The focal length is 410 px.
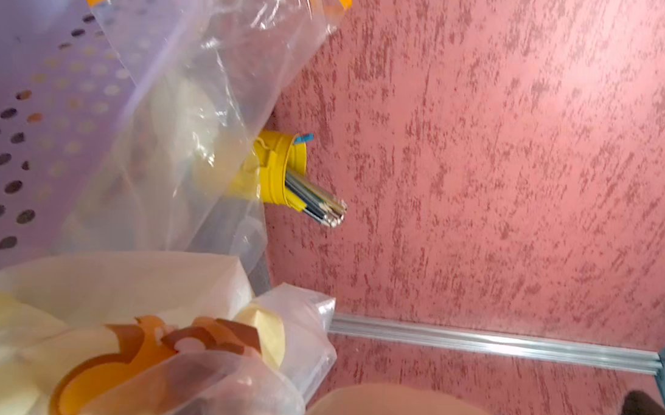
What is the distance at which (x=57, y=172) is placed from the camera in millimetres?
272

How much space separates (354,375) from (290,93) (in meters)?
0.616

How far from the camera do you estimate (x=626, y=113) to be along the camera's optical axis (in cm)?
50.9

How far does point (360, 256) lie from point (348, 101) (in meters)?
0.345

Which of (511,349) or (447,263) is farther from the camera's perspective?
(511,349)

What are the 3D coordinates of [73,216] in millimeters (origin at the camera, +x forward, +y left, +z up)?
(272, 143, -3)

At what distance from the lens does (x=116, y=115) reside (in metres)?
0.294

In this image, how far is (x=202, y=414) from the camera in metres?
0.101

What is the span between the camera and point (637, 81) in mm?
476

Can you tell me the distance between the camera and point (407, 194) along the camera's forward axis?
0.714 meters

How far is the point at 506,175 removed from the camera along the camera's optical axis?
633mm

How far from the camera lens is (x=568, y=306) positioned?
83.1 cm

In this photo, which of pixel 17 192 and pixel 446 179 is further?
pixel 446 179

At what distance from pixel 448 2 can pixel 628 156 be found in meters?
0.361

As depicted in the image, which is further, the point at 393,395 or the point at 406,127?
the point at 406,127

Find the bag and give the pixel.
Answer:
(27, 389)

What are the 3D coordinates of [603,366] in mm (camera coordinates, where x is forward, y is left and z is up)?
(911, -662, -366)

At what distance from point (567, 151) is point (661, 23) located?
20.5cm
